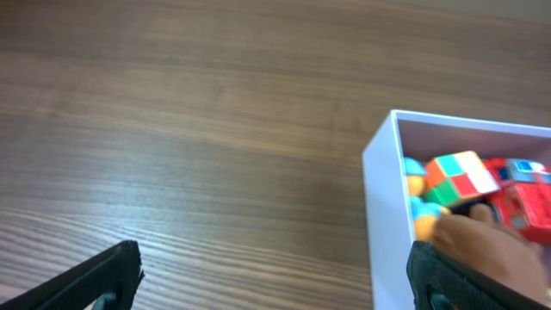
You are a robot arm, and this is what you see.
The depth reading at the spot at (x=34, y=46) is 42.4 centimetres.
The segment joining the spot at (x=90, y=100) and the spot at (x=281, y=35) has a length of 30.8 centimetres.
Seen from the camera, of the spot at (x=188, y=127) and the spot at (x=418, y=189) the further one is the spot at (x=188, y=127).
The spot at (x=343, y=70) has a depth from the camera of 44.3 centimetres.
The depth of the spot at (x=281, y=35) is 47.6 centimetres.
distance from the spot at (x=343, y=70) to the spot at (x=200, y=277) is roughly 35.7 centimetres
